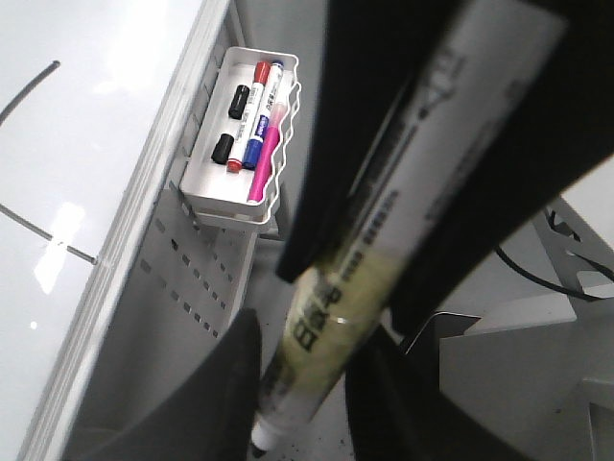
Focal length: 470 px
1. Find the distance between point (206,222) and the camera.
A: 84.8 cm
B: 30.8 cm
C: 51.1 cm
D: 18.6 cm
C: 51.1 cm
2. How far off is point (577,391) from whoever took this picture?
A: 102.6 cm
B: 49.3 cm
B: 49.3 cm
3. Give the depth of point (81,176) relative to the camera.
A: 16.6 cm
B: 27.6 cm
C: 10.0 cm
B: 27.6 cm
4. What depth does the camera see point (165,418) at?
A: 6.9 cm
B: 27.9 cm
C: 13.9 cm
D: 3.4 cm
A: 6.9 cm
